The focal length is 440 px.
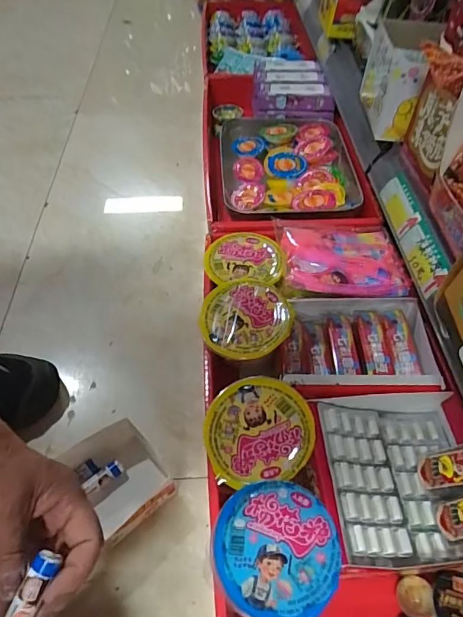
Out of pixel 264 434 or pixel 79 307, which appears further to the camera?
pixel 79 307

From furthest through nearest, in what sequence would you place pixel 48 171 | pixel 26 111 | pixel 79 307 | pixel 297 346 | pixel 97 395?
pixel 26 111 → pixel 48 171 → pixel 79 307 → pixel 97 395 → pixel 297 346

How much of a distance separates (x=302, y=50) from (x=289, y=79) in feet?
0.975

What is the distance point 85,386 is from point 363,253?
374mm

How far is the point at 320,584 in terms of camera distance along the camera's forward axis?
30.1 centimetres

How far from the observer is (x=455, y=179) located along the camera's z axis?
0.405 metres

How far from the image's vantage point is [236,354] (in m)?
0.425

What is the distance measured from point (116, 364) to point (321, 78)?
1.974 ft

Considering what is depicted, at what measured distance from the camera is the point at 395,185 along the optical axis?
0.508 meters

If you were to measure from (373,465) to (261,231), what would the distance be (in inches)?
11.86

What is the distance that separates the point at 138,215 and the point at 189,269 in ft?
0.578

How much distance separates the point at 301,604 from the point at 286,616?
1.2 cm

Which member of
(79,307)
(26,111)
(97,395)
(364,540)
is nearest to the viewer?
(364,540)

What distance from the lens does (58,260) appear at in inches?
26.62

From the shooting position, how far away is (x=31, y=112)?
3.311 feet

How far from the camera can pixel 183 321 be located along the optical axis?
0.595 m

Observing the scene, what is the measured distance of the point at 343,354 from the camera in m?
0.445

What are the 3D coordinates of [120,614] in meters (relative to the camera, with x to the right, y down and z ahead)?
(-0.098, 0.270, 0.387)

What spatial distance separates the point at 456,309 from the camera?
12.66 inches

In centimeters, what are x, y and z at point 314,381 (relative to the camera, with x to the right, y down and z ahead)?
(7.5, 6.6, 39.8)

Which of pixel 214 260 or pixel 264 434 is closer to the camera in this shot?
pixel 264 434

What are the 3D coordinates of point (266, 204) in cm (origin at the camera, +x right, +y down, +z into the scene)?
(5.1, -15.2, 63.9)

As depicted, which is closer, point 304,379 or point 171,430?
point 304,379
